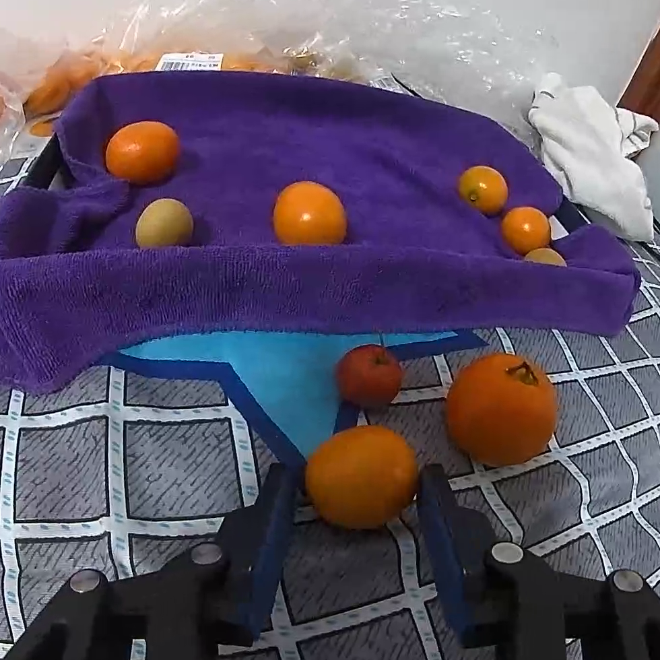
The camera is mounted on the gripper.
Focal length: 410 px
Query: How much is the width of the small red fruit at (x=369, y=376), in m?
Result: approx. 0.024 m
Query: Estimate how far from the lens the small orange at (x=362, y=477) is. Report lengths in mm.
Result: approx. 109 mm
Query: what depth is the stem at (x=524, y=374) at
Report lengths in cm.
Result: approx. 13.6 cm
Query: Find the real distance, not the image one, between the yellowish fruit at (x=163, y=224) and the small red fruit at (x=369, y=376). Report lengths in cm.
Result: approx. 10.2 cm
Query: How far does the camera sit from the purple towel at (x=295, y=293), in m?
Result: approx. 0.144 m
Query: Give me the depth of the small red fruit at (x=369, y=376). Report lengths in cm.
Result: approx. 14.1 cm
